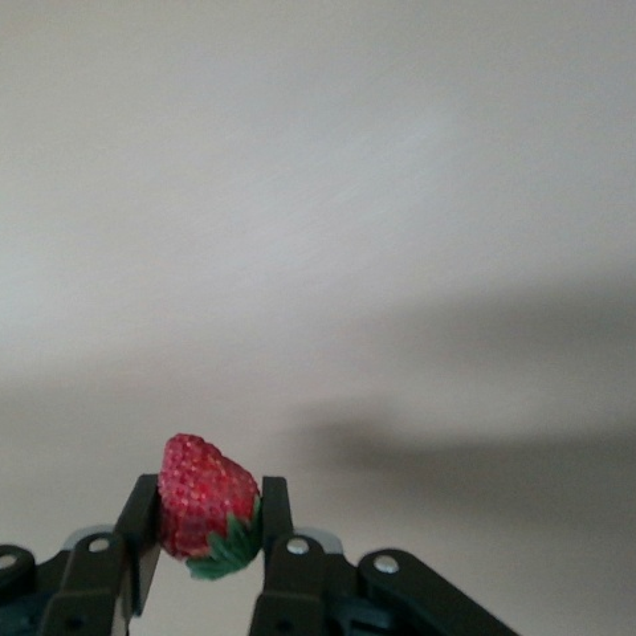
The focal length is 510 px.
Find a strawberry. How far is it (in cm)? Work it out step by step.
Pixel: (208, 493)
Edge pixels: (207, 443), (211, 578)
Size in pixels = sqrt((211 - 207)**2 + (578 - 443)**2) = 135 px
Physical size ~ 3.6 cm
Distance = focal length * physical size / size in pixels = 510 * 3.6 / 135 = 13.6 cm
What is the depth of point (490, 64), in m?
0.191
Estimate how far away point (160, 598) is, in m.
0.280
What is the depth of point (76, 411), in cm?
28.4
